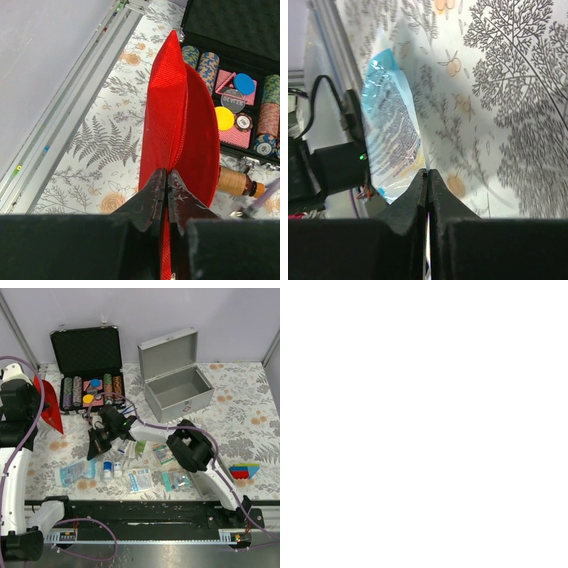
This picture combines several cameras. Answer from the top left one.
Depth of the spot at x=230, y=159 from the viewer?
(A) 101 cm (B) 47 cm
B
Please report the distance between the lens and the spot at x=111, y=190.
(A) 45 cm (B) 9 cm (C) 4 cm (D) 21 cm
A
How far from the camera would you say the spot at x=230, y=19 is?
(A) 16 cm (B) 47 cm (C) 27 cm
B
